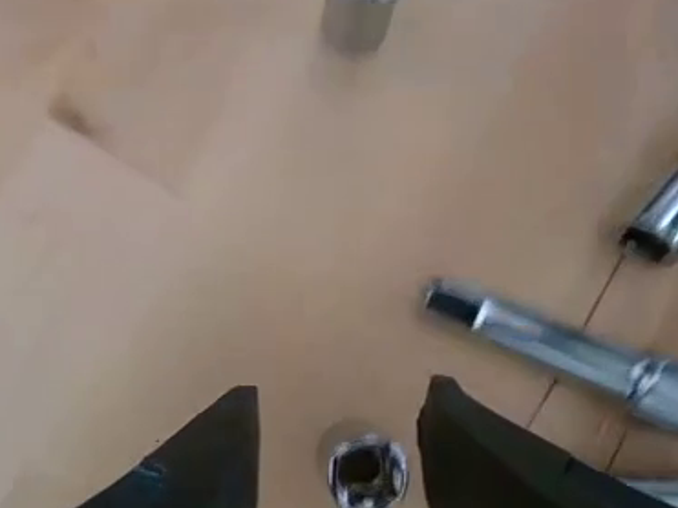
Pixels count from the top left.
Seen from the gripper's frame, the fingertips reach the small upright silver socket near [366, 476] by moving 7 mm right, 16 mm down and 3 mm forward.
